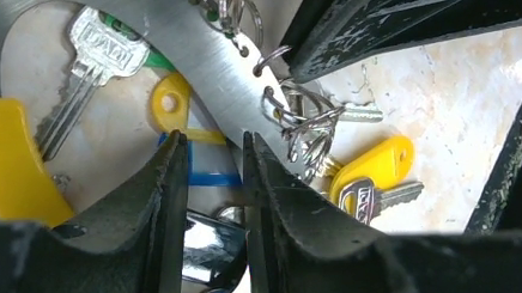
<question>In pixel coordinates where y counts downward from the top row, which of the yellow handle at pixel (17, 184) or the small key at pixel (107, 54) has the larger y value?
a) the small key b) the yellow handle</question>
<answer>b</answer>
<question>A list of the two items meant to run from right to left was accidentally written left to right. Which item heads that mistaken list, the small key at pixel (107, 54) or the yellow handle at pixel (17, 184)?
a) the yellow handle b) the small key</question>
<answer>a</answer>
<question>Assuming grippers parked at each side edge of the image and the closer one picks things up, will the right gripper pick up the small key at pixel (107, 54)?
a) no b) yes</question>
<answer>a</answer>
